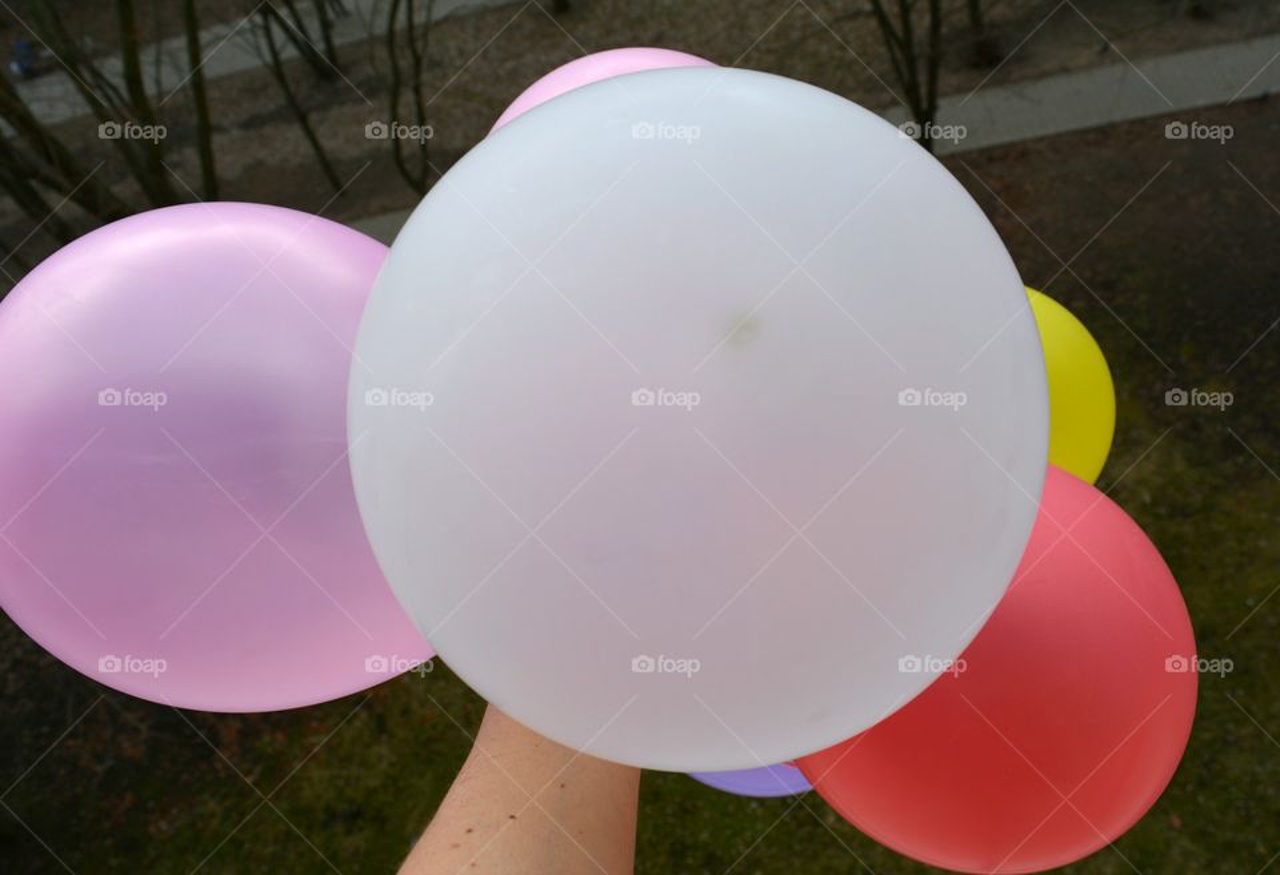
depth to the yellow balloon at (1075, 390):
67.7 centimetres
the pink balloon at (594, 75) / the purple balloon at (758, 780) distance:
39.1 centimetres
the purple balloon at (758, 780) vs the white balloon at (696, 420) depth delta:
30.8 centimetres
distance between the yellow balloon at (1075, 390) and the white balloon at (696, 420):
31.9 centimetres
point (1272, 736) z distance from camera:
101.5 centimetres
